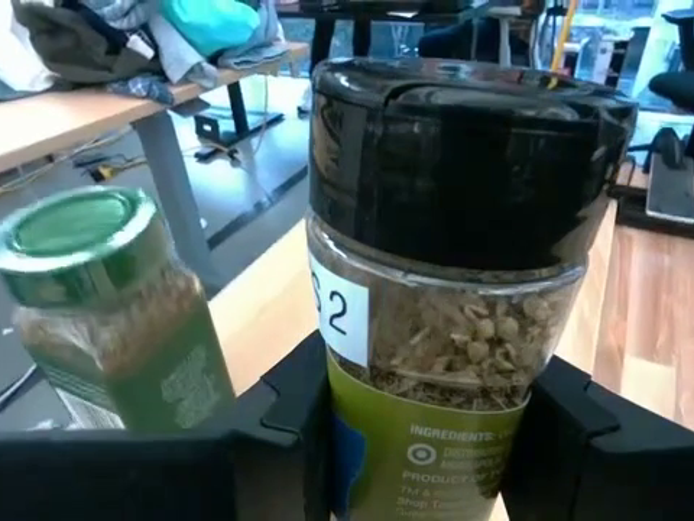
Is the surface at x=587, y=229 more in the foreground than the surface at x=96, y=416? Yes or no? yes
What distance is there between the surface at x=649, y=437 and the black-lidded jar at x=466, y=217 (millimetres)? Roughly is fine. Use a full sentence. Measured point to point, the surface at x=649, y=437 and the black-lidded jar at x=466, y=217 are 36 mm apart.
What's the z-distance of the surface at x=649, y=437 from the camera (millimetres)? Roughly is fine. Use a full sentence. In this image, the depth of the surface at x=649, y=437 is roughly 57 mm.
